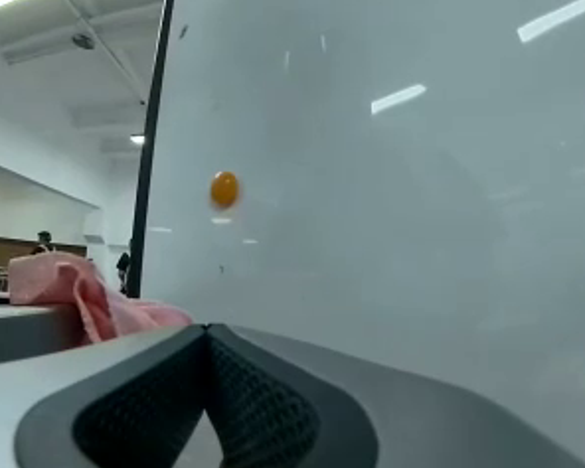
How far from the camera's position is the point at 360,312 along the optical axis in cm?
21.7

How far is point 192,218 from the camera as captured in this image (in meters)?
0.284

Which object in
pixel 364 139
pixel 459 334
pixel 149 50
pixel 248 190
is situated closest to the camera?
pixel 459 334

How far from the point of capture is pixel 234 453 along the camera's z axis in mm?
96

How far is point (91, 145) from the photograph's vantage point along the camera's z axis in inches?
140.86

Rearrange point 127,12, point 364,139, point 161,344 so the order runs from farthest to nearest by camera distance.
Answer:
point 127,12, point 364,139, point 161,344

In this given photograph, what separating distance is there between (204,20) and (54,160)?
4.084 meters

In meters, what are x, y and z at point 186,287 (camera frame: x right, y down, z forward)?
(-0.099, 0.054, 0.278)

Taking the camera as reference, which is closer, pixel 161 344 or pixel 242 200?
pixel 161 344

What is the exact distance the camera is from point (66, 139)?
10.309 feet

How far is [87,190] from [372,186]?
4.651 m

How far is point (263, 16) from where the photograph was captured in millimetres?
280

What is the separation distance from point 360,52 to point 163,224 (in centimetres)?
25.7

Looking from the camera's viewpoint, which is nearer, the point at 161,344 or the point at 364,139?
the point at 161,344

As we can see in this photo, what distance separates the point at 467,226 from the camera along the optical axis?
196 millimetres

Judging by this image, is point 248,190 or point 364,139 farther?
point 248,190

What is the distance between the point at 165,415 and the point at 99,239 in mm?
4359

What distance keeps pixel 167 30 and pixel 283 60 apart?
0.233m

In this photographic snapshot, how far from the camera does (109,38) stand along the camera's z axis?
2.153 metres

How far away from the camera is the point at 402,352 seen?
204 millimetres

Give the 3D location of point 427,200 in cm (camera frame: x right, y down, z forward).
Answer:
(9.3, -2.1, 20.7)

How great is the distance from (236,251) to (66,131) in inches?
169.53

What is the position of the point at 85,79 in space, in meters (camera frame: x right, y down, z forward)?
(-2.352, -1.768, 2.614)
